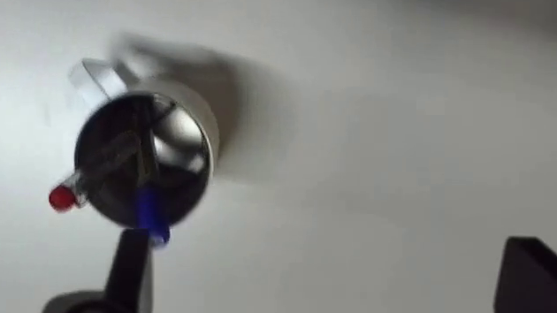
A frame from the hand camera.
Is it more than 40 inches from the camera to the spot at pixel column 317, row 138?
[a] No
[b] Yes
a
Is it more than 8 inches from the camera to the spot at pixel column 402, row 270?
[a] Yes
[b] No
a
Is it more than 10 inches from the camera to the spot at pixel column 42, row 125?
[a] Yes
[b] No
a
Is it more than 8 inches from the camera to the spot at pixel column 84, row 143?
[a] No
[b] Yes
b
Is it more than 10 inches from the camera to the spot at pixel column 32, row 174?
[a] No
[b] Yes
b
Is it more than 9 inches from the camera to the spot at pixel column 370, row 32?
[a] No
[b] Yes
b
